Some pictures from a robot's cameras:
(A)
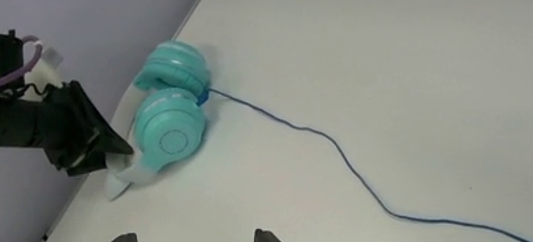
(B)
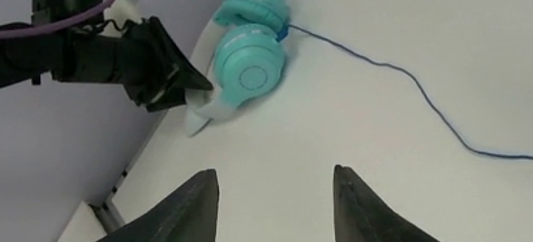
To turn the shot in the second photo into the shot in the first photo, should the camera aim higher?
yes
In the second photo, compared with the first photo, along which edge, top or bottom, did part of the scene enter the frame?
bottom
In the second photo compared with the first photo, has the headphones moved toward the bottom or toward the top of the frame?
toward the top
